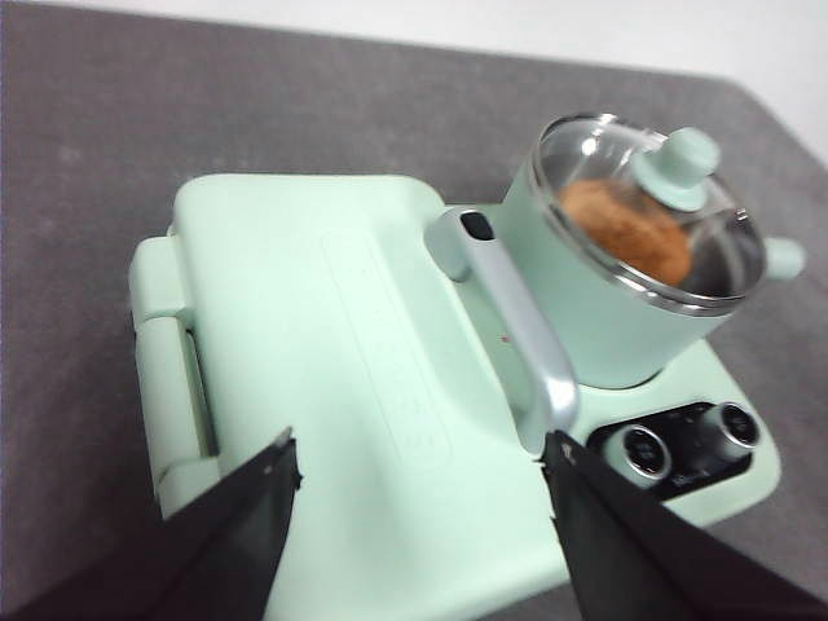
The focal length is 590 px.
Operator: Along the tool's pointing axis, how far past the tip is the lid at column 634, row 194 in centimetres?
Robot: 24 centimetres ahead.
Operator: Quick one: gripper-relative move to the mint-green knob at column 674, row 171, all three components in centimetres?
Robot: Go 14 centimetres right, 3 centimetres up and 23 centimetres forward.
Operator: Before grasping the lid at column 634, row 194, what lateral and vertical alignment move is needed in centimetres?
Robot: You'd go 12 centimetres right and 1 centimetre up.
